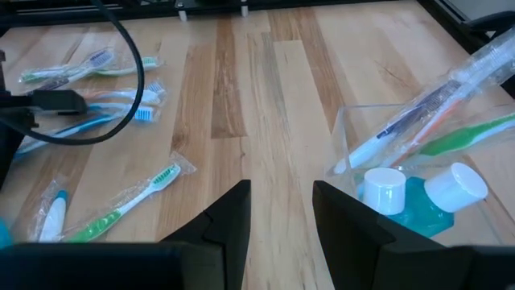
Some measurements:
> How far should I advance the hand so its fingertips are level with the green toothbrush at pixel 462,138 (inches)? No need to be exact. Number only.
2
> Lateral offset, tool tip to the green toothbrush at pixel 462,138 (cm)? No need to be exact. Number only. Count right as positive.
+11
